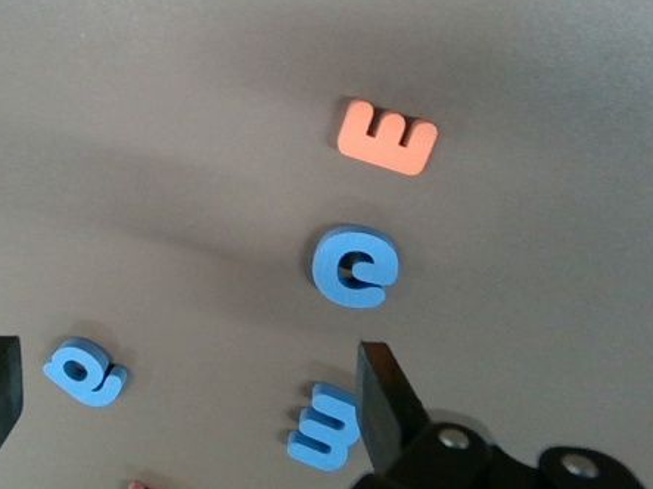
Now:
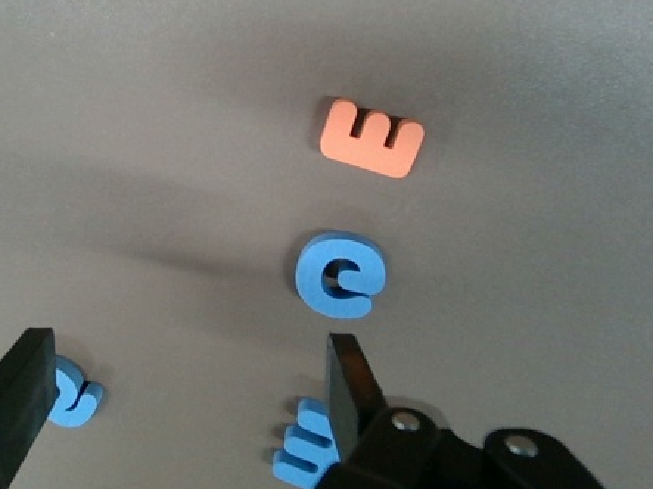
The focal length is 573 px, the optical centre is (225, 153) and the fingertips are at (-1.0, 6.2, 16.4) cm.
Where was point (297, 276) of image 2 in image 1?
[313, 267]
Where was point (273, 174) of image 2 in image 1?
[292, 169]
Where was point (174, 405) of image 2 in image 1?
[195, 387]
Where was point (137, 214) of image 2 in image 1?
[157, 202]
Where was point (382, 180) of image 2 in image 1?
[396, 177]
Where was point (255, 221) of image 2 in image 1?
[274, 214]
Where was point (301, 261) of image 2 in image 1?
[318, 252]
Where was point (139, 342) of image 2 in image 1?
[161, 327]
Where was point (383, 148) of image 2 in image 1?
[398, 146]
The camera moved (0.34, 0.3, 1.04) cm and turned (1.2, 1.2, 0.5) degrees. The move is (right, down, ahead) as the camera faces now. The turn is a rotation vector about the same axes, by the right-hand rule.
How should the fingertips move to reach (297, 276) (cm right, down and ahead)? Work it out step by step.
Same point in image 1: (313, 267)
Lens distortion: small
Corrected for the turn = (313, 267) rotated by (-1.2, -1.2, -0.5) degrees = (302, 278)
Parallax in x = 302 − 297 = 5 px, too small to triangulate
Depth by eye ≈ 20.9 cm
Right of the camera = (x − centre x) × depth / focal length = (297 − 225) × 20.9 / 573 = 2.6 cm
Down from the camera = (y − centre y) × depth / focal length = (276 − 153) × 20.9 / 573 = 4.5 cm
From the fingertips = (right, down, depth) − fingertips = (2.6, 4.5, 20.9) − (-1.0, 6.2, 16.4) = (3.6, -1.7, 4.5) cm
If I closed now, would that point be between the fingertips? no
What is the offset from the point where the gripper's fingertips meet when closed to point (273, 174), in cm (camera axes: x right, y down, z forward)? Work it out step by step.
Same point in image 1: (292, 169)
Lens distortion: small
Corrected for the turn = (292, 169) rotated by (-1.2, -1.2, -0.5) degrees = (280, 180)
Parallax in x = 280 − 273 = 7 px, too small to triangulate
Depth by eye ≈ 20.7 cm
Right of the camera = (x − centre x) × depth / focal length = (273 − 225) × 20.7 / 573 = 1.7 cm
Down from the camera = (y − centre y) × depth / focal length = (174 − 153) × 20.7 / 573 = 0.8 cm
From the fingertips = (right, down, depth) − fingertips = (1.7, 0.8, 20.7) − (-1.0, 6.2, 16.4) = (2.7, -5.4, 4.3) cm
If I closed now, would that point be between the fingertips? no
